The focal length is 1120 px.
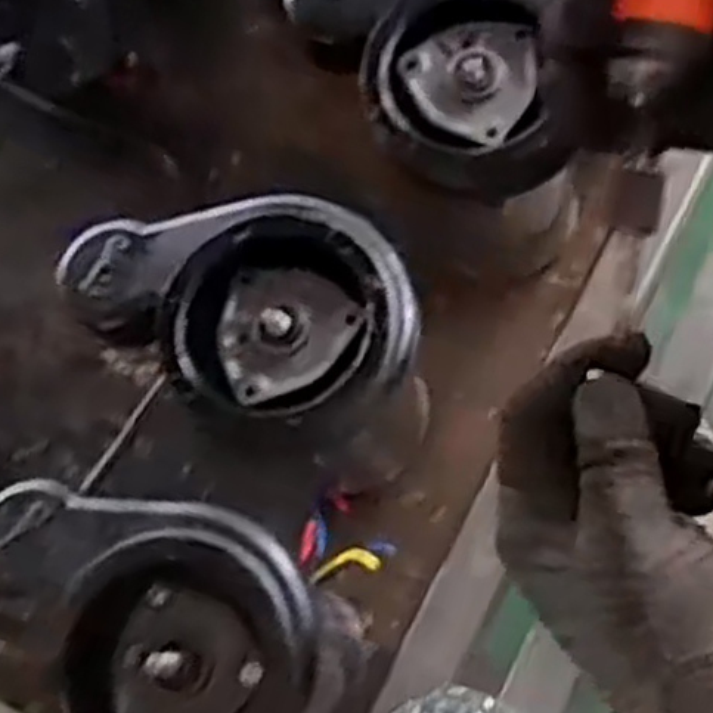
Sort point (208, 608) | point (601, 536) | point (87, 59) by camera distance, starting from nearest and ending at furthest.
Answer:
point (601, 536)
point (208, 608)
point (87, 59)

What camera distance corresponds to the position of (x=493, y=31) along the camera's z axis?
554mm

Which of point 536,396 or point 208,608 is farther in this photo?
point 208,608

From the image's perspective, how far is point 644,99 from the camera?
1.182 ft

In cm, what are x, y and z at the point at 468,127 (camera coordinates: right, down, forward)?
(5.5, -11.2, 54.2)

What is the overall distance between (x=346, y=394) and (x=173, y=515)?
9.2 centimetres

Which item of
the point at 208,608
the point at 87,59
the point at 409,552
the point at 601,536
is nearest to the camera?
the point at 601,536

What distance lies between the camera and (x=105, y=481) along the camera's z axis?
0.71 meters

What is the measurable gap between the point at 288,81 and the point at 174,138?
87 mm

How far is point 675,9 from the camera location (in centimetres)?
34.7

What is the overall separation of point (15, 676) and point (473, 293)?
356mm

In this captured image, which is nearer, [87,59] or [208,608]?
[208,608]

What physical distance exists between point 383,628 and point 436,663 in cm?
3.7

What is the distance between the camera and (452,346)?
0.70 metres

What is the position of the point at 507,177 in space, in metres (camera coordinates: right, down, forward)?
(0.073, -0.087, 0.534)

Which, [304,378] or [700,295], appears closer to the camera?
[304,378]

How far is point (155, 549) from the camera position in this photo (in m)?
0.51

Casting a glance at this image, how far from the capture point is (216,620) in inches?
20.11

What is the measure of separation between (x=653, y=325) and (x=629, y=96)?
0.35 metres

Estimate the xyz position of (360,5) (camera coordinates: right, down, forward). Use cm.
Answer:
(0.3, -18.1, 57.8)

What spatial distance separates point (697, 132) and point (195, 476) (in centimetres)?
43.3

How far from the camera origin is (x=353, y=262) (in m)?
0.53

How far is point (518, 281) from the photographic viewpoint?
70.1 cm
